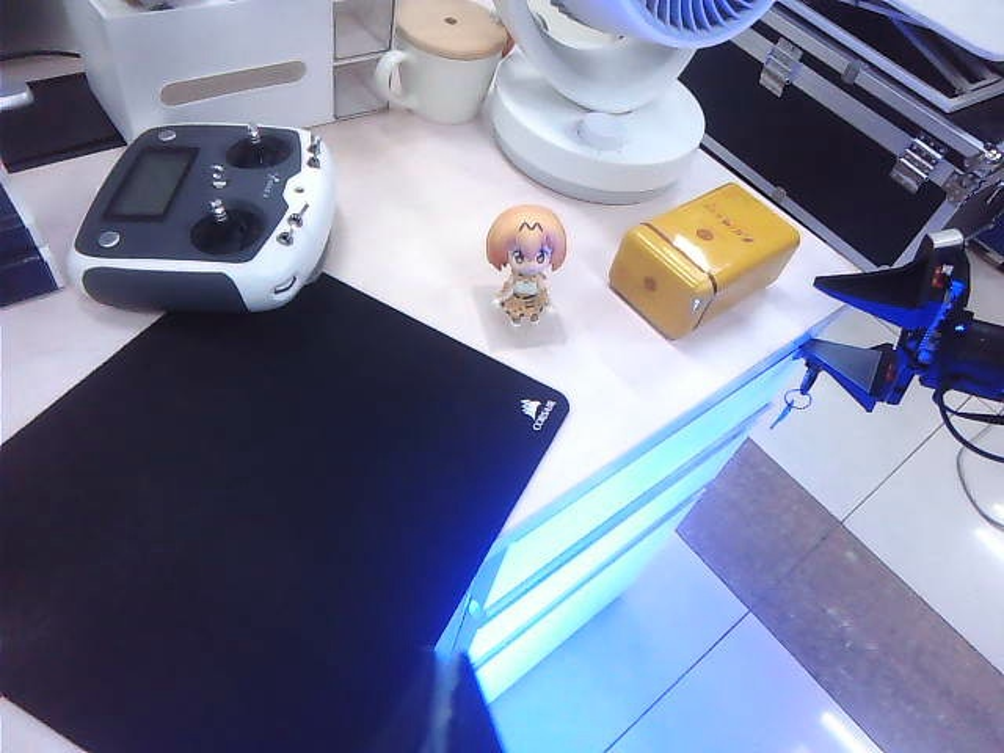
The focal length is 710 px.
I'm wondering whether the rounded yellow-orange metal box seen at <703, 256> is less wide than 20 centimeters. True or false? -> True
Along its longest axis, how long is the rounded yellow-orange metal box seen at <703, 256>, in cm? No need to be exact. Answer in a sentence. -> From one end to the other, the rounded yellow-orange metal box seen at <703, 256> is roughly 15 centimeters.
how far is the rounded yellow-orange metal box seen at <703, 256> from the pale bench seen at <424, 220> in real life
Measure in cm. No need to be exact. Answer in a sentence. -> The pale bench seen at <424, 220> and the rounded yellow-orange metal box seen at <703, 256> sit about 23 centimeters from each other.
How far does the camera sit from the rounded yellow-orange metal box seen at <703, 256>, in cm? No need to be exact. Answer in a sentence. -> The distance between the lens and the rounded yellow-orange metal box seen at <703, 256> is 54 centimeters.
